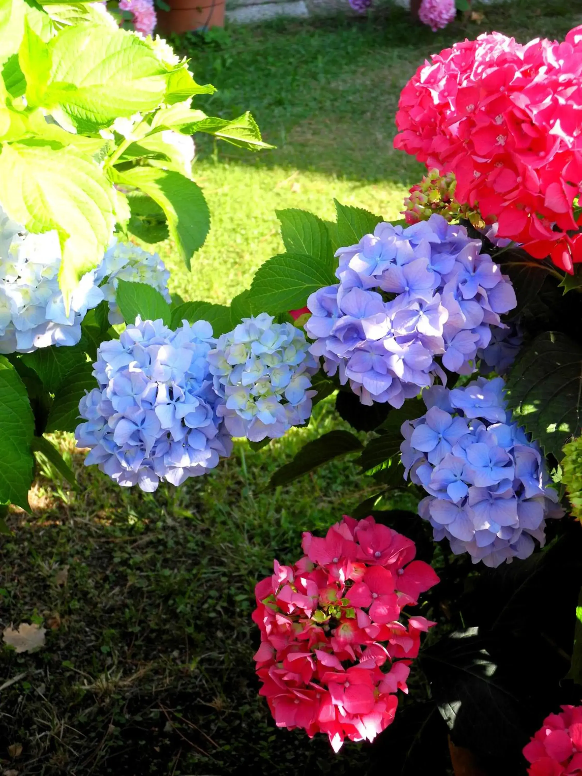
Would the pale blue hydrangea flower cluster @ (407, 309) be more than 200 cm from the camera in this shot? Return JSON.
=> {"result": false}
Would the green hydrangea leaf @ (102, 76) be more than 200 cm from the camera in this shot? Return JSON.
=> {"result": false}
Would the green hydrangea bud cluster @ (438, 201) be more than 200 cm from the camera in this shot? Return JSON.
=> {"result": false}
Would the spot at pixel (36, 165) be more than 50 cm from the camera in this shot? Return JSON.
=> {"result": true}
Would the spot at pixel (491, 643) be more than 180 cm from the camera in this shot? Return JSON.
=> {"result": false}
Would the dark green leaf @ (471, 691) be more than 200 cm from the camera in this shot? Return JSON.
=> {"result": false}
